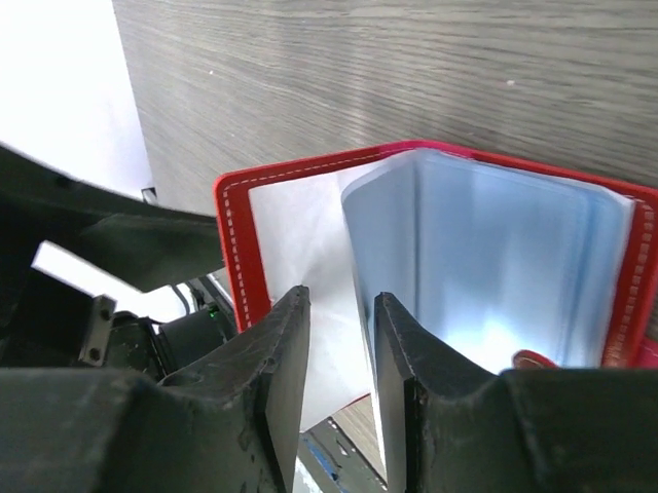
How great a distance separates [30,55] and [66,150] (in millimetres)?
116

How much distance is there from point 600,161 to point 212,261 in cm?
15.3

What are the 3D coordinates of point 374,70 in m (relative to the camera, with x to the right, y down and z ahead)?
(0.018, -0.069, 0.172)

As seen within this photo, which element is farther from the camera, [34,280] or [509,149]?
[34,280]

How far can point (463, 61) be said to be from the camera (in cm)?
13.7

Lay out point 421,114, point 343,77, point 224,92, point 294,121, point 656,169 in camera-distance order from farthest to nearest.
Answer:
point 224,92 → point 294,121 → point 343,77 → point 421,114 → point 656,169

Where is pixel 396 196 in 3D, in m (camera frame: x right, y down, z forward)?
(0.024, -0.018, 0.157)

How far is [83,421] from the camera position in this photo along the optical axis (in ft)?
0.11

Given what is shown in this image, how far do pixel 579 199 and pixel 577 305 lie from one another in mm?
31

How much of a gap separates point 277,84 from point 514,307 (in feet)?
0.56

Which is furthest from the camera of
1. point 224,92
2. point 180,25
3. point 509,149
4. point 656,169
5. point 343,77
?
point 180,25

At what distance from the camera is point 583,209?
0.370ft

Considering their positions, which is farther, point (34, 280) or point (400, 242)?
point (34, 280)

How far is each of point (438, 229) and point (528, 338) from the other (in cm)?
4.9

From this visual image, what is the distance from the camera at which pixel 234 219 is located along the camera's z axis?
0.453ft

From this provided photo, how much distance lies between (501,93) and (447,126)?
0.02m

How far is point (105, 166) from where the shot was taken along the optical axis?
0.63 meters

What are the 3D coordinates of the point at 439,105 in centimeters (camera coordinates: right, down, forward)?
(3.8, -4.8, 15.0)

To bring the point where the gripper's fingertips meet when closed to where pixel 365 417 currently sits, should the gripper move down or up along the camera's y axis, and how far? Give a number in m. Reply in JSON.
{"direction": "down", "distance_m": 0.090}

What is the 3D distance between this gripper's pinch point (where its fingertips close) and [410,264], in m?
0.04

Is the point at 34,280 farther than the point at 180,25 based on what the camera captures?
No

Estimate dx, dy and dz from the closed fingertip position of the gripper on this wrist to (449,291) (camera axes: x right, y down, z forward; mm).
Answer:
(42, 0, 18)

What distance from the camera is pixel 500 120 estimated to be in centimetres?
13.2

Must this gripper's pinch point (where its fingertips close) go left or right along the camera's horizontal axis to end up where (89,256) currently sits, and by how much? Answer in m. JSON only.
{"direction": "left", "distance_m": 0.105}

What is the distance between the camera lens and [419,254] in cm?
17.3

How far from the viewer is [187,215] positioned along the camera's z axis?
0.18 m

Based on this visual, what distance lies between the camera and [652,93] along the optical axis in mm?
97
